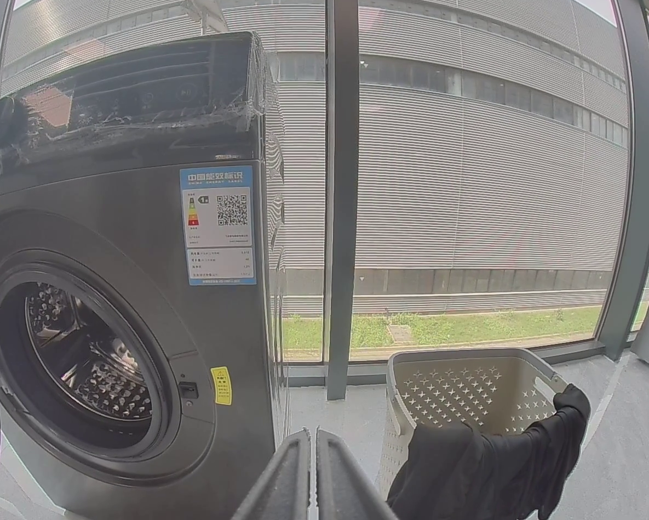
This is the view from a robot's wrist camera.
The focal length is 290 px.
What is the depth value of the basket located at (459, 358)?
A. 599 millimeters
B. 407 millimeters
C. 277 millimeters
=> A
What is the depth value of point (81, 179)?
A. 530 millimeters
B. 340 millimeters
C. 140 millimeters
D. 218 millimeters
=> D
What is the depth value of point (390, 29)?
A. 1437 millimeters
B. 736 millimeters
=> B
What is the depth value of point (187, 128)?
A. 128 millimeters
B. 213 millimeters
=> B
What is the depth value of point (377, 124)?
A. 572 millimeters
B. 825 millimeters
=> B
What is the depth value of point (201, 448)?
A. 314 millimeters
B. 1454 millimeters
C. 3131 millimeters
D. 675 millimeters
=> A
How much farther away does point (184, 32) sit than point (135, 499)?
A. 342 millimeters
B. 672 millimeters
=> A
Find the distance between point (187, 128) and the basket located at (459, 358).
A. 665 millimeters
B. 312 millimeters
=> A
